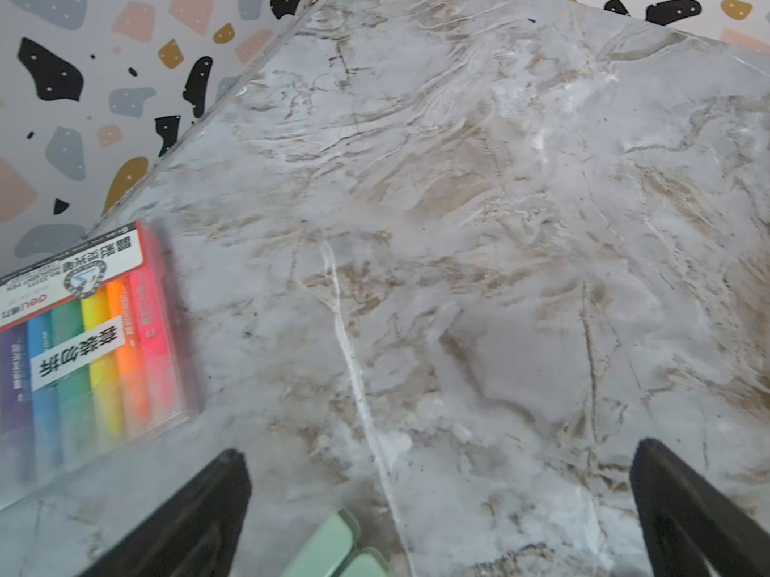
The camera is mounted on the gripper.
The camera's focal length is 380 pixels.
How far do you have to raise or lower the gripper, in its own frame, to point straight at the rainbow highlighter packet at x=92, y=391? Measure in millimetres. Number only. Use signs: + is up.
-74
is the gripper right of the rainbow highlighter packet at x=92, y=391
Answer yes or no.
Yes
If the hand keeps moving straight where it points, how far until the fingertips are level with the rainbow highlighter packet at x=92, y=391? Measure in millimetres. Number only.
95
